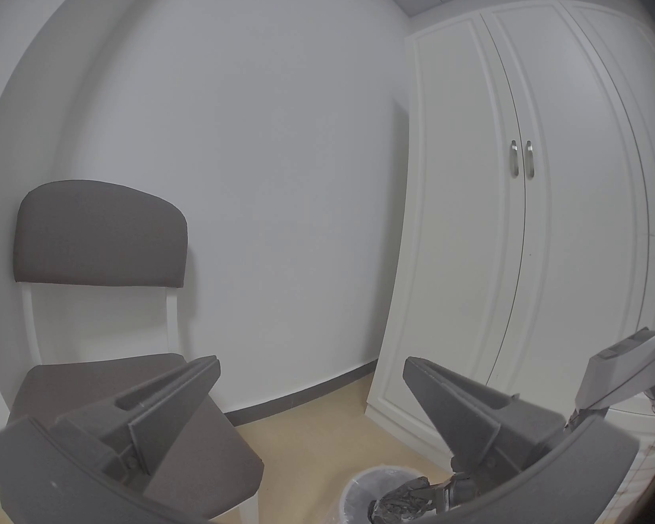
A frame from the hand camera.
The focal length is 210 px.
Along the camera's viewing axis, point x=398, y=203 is 1082 mm out.
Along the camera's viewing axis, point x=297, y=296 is 731 mm out.
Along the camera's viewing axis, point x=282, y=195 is 635 mm out.
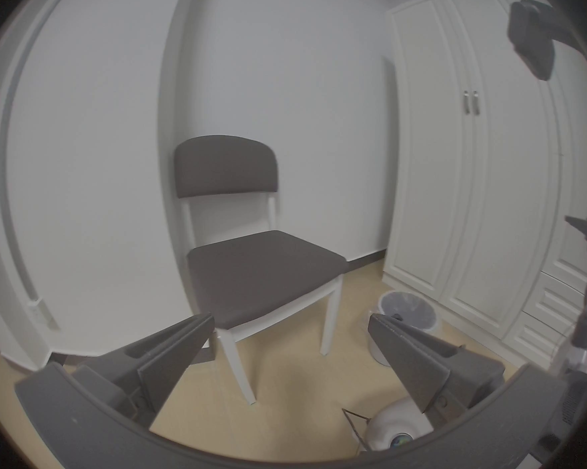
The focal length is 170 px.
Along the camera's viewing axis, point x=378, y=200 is 1141 mm out.
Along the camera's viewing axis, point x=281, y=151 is 734 mm out.
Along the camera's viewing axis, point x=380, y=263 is 1310 mm out.
